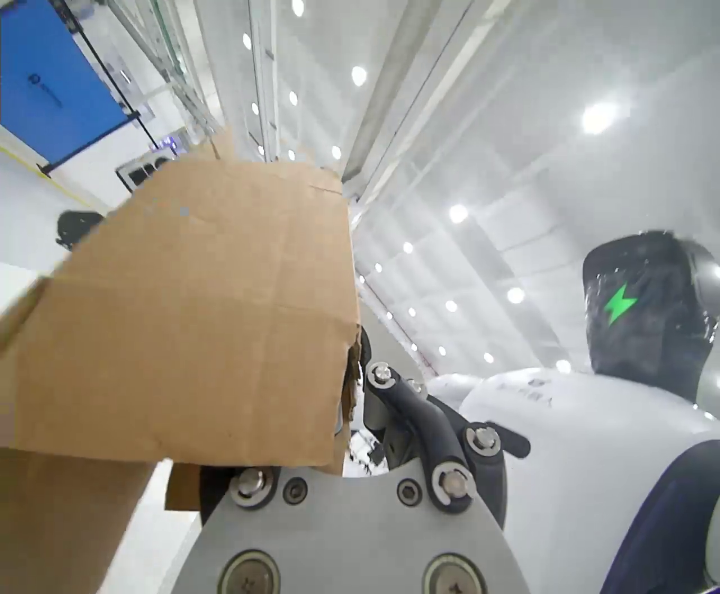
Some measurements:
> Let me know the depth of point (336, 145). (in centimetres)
It's roughly 630.0 cm from the lens.
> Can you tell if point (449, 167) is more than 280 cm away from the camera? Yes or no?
Yes.
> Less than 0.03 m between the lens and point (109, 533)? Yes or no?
No.
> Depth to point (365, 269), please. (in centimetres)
Roughly 929.8 cm.
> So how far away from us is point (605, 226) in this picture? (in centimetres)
I'd estimate 427.7 cm.
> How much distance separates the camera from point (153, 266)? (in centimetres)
Approximately 7.7 cm.
